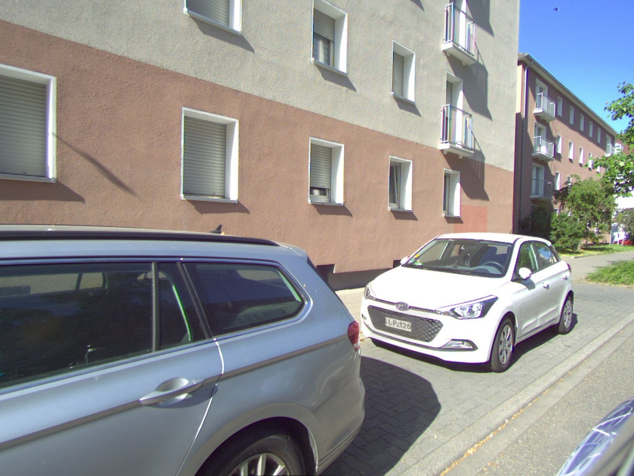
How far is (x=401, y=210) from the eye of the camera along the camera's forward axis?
1052 cm

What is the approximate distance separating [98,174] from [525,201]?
89.0ft

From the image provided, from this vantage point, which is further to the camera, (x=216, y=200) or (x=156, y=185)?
(x=216, y=200)

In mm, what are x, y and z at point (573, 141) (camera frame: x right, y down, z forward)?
(21490, -7831, 34680)

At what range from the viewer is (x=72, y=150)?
16.5ft

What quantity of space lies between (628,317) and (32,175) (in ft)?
32.8

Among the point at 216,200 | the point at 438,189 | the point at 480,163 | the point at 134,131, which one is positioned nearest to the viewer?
the point at 134,131

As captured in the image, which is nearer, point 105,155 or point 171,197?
point 105,155

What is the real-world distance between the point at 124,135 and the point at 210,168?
166 centimetres

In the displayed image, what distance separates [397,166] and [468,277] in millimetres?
6975

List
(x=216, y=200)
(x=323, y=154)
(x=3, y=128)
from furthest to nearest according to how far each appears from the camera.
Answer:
(x=323, y=154) > (x=216, y=200) > (x=3, y=128)

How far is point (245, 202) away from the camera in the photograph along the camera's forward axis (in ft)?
23.1

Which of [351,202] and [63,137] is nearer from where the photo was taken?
[63,137]

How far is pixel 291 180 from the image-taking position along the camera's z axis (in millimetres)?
7811

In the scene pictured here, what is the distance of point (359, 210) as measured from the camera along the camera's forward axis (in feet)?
30.6

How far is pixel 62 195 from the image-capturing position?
16.3 feet

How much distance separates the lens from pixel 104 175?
533 centimetres

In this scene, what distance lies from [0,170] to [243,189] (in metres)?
3.53

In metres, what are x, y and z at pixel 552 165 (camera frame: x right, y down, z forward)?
(17.26, -5.14, 30.24)

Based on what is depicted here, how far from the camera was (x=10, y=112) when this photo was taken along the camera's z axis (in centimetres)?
482

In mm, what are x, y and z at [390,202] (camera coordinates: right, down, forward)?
(1981, -931, 10849)

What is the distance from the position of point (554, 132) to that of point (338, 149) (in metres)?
28.0

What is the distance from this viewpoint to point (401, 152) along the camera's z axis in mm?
10428
